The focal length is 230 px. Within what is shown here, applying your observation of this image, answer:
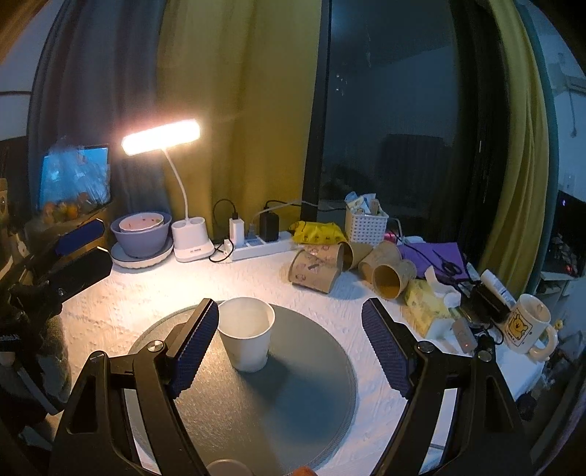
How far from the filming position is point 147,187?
0.510m

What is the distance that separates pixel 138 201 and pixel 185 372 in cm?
63.2

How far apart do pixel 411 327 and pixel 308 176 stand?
0.464 meters

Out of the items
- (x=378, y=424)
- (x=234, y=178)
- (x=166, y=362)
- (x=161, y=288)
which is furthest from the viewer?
(x=234, y=178)

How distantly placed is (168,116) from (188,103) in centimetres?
5.6

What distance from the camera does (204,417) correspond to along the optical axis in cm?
18.4

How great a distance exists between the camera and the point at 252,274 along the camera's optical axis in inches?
18.95

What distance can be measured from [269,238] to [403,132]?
691mm

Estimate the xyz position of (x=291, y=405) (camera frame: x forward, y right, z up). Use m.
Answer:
(0.216, 0.001, -0.194)

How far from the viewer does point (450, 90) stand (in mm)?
686

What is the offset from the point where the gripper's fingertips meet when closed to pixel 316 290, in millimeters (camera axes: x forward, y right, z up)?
(311, 50, -61)

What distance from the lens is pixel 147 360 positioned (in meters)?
0.063

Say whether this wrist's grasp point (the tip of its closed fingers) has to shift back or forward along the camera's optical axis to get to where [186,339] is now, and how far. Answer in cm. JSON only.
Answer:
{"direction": "back", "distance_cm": 4.8}

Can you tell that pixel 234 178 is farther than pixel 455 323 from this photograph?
Yes

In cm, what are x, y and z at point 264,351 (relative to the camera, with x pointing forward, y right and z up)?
(24.7, -3.2, -13.3)

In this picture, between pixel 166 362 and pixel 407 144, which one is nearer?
pixel 166 362

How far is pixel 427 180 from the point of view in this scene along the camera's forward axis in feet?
2.873

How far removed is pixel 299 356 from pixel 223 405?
12.6 cm

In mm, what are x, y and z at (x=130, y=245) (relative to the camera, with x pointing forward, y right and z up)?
(428, -372, -12)

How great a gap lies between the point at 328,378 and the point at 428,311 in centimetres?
20.2

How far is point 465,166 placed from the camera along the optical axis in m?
0.831

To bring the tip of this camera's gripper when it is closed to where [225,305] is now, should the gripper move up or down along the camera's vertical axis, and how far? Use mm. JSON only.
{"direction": "down", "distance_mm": 43}

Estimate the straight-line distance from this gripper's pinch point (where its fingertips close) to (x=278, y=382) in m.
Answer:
0.184

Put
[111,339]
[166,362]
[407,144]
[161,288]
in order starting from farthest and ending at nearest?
[407,144] > [161,288] > [111,339] > [166,362]

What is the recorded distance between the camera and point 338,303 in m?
0.404

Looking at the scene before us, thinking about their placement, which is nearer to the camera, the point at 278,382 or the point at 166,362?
the point at 166,362

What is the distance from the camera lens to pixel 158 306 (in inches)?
13.69
